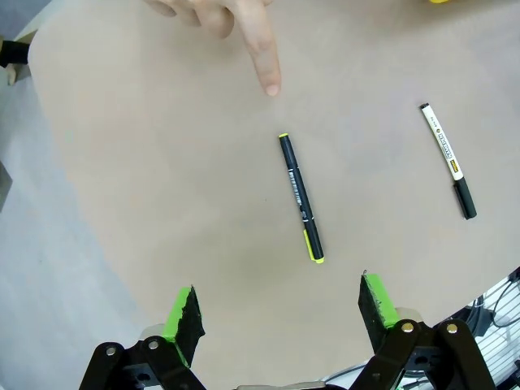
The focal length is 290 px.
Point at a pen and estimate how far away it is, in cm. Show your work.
Pixel: (309, 231)
Endpoints: (284, 133), (318, 263)
Apparent span = √((318 - 284)² + (263 - 133)²) = 134 px
Real span ≈ 13.4 cm
Depth = focal length × real span / apparent span = 290 × 13.4 / 134 = 29.0 cm
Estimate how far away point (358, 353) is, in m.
0.317
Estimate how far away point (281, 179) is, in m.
0.289
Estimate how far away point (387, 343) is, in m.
0.085
